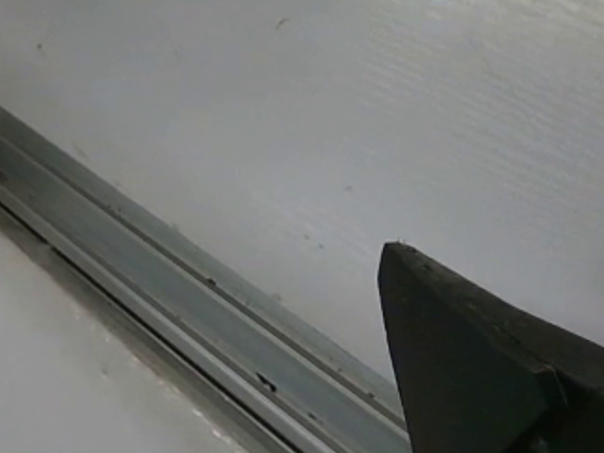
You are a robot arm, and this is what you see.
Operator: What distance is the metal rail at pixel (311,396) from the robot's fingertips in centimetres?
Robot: Something like 17.7 cm.
